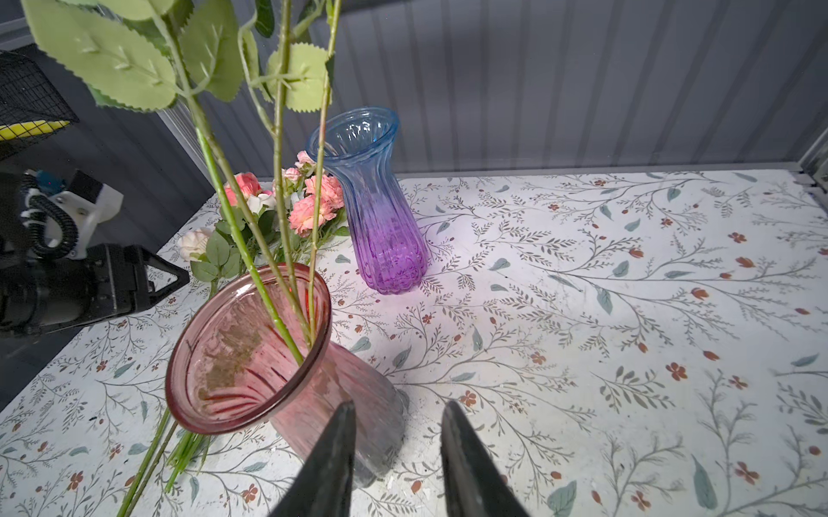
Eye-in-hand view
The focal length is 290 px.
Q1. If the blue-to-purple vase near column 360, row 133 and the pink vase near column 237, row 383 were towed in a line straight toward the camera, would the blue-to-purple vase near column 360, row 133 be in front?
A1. No

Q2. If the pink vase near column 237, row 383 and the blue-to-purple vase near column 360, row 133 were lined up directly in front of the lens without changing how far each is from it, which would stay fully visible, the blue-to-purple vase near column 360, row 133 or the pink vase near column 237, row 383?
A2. The pink vase

